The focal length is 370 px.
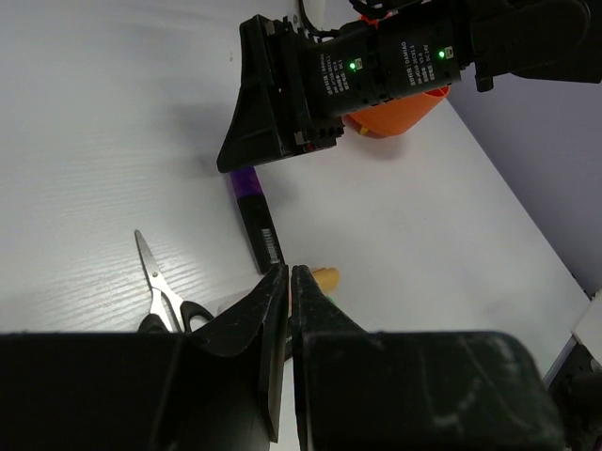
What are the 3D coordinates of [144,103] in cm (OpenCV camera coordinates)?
(-14.7, -11.7, 33.8)

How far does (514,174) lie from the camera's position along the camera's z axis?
714mm

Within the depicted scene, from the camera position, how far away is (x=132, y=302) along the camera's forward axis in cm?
25.1

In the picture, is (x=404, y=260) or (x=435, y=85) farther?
(x=404, y=260)

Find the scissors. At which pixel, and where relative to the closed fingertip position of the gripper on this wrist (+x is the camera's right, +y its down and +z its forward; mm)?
(160,297), offset (-96, 31, 111)

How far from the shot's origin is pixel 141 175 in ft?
0.990

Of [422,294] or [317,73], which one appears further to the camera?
[422,294]

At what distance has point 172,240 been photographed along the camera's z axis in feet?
0.945

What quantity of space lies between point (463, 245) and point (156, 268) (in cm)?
39.4

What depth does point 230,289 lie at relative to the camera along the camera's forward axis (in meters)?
0.293

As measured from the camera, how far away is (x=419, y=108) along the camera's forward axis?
0.454 meters

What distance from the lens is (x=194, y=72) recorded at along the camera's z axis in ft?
1.285

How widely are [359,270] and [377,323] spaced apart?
0.056 meters

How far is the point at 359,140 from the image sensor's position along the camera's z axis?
49.0cm

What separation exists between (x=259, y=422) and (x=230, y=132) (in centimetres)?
25.9

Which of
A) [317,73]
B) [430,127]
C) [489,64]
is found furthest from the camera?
[430,127]

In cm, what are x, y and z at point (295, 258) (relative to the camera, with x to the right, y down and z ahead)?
(-0.7, 2.6, 34.0)

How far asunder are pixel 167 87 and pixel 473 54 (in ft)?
0.914
